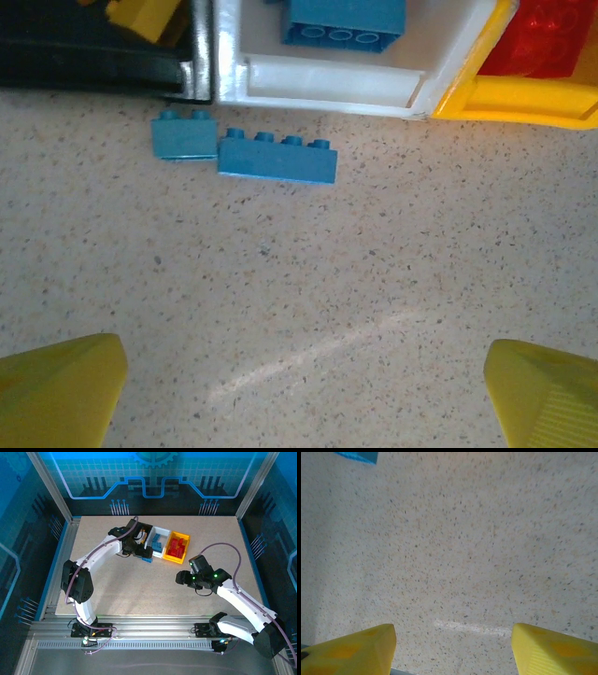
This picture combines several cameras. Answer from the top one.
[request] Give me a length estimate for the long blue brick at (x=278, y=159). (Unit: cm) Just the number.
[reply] 6.3
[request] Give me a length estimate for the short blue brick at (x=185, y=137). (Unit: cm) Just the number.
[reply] 3.2
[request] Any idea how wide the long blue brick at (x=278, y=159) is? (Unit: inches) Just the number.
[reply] 0.8
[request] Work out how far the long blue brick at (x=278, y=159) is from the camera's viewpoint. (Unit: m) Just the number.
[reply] 0.194
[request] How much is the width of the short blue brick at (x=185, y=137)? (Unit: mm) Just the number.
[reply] 21
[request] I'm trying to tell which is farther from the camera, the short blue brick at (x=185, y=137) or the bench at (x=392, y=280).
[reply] bench
